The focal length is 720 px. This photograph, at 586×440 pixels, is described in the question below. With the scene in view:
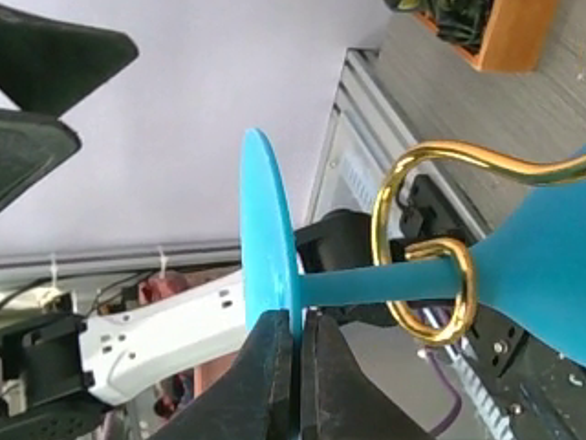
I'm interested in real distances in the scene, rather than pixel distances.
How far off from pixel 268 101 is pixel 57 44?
515 millimetres

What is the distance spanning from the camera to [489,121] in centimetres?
58.7

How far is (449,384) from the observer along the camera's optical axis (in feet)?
2.18

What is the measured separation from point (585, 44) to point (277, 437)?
46.7 cm

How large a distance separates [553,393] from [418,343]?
200 millimetres

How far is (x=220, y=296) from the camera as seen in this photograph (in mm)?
563

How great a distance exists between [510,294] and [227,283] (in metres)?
0.41

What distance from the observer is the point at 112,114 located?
79.4cm

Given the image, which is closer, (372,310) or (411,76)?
(372,310)

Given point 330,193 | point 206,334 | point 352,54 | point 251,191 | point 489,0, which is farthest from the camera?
point 330,193

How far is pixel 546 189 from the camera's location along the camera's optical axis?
0.18 metres

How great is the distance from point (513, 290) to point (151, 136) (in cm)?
69.9

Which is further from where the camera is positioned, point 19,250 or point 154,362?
point 19,250

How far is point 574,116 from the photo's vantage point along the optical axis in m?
0.50

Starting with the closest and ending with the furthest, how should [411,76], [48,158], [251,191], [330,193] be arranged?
1. [251,191]
2. [48,158]
3. [411,76]
4. [330,193]

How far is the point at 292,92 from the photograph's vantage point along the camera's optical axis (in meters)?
0.84

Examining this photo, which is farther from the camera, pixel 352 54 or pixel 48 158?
pixel 352 54

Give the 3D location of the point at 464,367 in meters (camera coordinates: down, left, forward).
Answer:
(0.131, -0.153, 0.635)

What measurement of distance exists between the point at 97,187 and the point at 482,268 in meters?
0.73

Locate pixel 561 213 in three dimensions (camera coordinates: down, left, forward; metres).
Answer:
(-0.001, -0.064, 0.170)

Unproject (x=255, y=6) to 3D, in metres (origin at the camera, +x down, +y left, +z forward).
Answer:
(-0.223, 0.039, 0.760)

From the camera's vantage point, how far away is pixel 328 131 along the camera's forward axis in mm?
887

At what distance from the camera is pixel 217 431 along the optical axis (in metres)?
0.08
